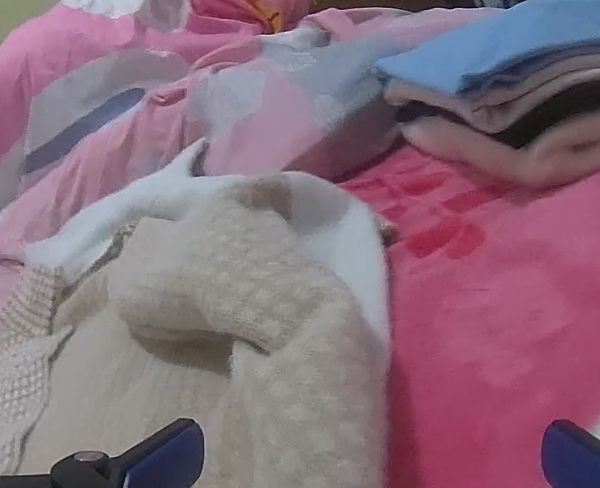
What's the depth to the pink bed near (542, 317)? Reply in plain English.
The pink bed near (542, 317) sits about 21.4 centimetres away.
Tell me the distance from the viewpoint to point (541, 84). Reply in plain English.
Close to 29.4 centimetres.
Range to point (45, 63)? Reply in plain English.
74.7 centimetres.
